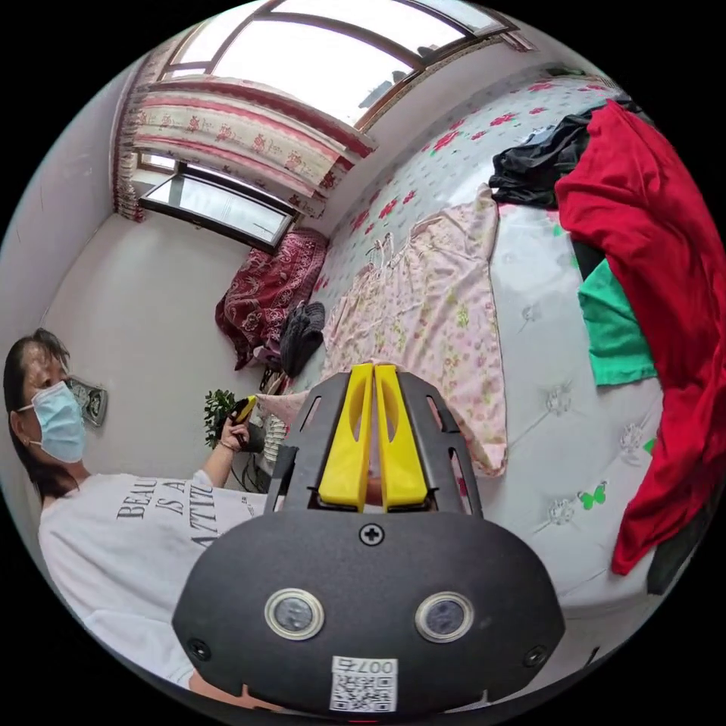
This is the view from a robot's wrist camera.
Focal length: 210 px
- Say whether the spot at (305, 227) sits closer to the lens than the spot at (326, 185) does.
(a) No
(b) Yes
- (a) No
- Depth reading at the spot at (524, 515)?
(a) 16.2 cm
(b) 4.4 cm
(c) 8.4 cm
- (a) 16.2 cm
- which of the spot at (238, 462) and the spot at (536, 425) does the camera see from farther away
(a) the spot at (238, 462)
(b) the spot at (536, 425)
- (a) the spot at (238, 462)
